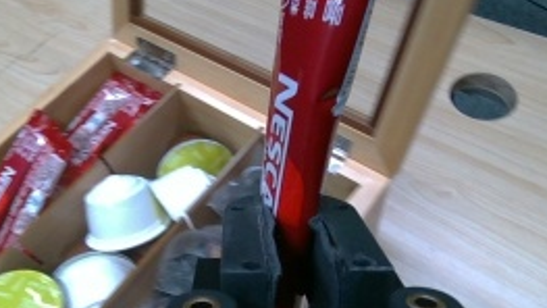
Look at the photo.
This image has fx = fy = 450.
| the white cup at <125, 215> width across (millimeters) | 43 |
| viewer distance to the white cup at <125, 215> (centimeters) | 26 |
